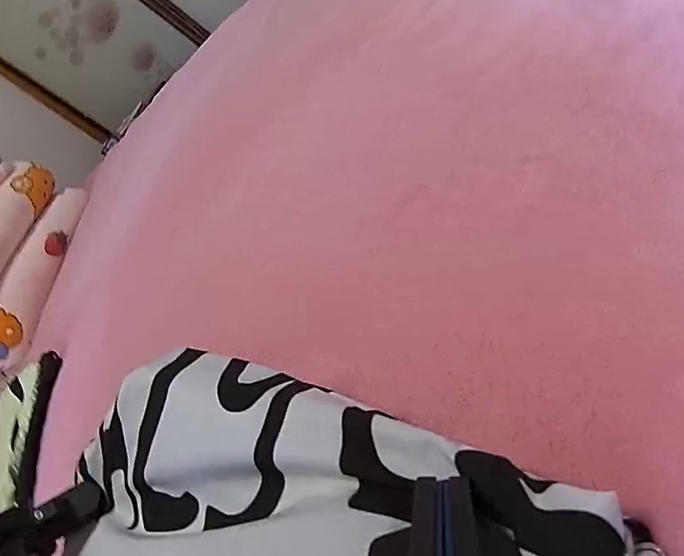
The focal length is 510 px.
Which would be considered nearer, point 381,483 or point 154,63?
point 381,483

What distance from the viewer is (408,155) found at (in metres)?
0.236

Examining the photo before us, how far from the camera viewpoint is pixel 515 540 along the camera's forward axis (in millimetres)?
96

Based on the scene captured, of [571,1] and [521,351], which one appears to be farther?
[571,1]

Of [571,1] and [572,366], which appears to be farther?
[571,1]

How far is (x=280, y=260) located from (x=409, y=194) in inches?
3.45

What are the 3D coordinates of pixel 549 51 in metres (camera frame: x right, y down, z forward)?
(0.089, -0.108, 0.203)

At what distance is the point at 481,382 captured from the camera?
14.3cm

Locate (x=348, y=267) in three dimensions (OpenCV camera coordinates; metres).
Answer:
(0.003, -0.005, 0.223)

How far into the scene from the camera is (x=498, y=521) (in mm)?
101

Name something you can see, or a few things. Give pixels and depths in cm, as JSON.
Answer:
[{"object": "pink blanket", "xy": [603, 164], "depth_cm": 15.0}]

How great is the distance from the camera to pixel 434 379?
0.515ft

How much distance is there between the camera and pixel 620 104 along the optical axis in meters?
0.158

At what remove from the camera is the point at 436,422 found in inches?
5.81

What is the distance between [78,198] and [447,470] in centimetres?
155.8

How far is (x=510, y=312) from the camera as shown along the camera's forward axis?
0.489 feet

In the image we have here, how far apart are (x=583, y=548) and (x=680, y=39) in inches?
7.30

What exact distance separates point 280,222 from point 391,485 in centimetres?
19.4
